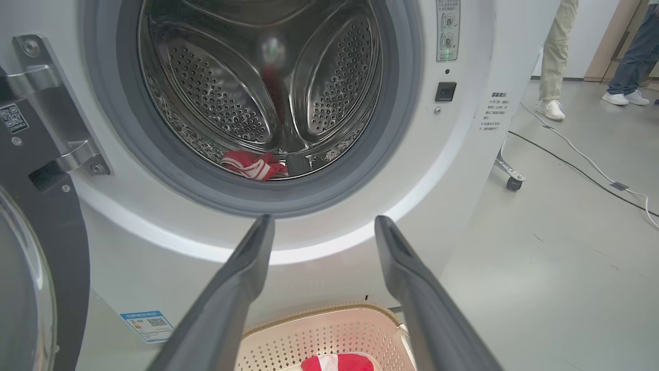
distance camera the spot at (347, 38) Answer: Approximately 47.3 cm.
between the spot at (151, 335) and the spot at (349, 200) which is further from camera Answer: The spot at (151, 335).
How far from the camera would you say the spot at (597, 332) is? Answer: Approximately 48.6 cm.
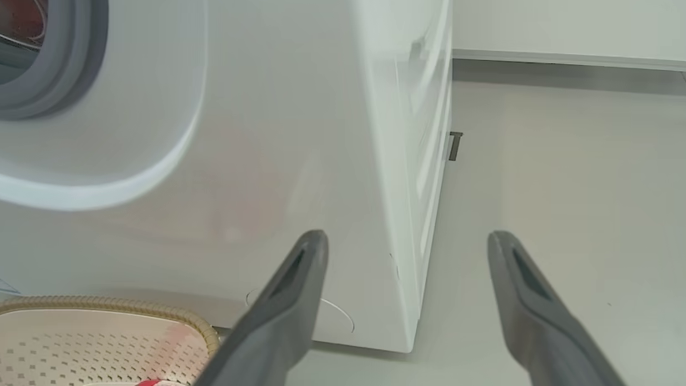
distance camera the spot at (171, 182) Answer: Approximately 28.3 cm.
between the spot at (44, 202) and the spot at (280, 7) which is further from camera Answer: The spot at (44, 202).
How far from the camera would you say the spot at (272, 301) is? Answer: Approximately 8.0 cm.
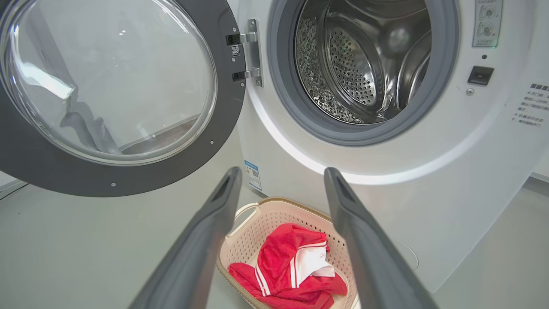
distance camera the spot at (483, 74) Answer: Approximately 23.3 cm.
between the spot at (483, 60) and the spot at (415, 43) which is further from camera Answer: The spot at (415, 43).
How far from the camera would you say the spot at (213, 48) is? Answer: Approximately 37.5 cm.
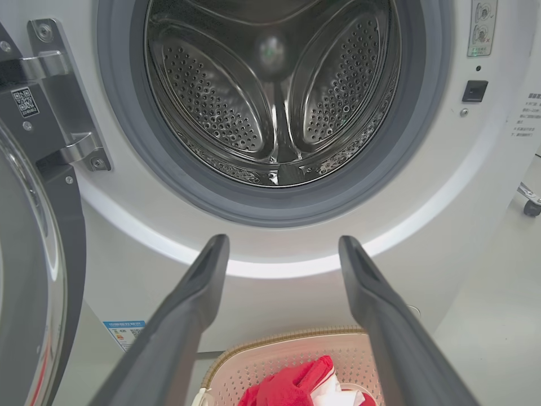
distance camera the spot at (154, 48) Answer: Approximately 27.6 cm.
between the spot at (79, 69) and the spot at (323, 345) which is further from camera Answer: The spot at (323, 345).
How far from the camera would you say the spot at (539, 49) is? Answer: Approximately 20.9 cm.
